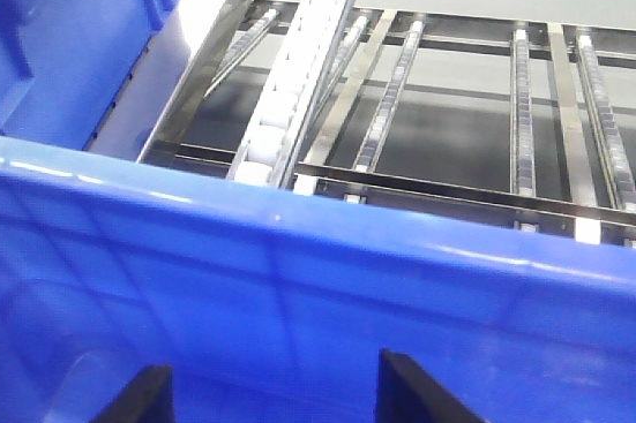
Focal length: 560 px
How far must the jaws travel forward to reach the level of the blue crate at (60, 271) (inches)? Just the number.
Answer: 4.6
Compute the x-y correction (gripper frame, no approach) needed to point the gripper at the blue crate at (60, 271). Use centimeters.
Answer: left: 8.6, then down: 2.0
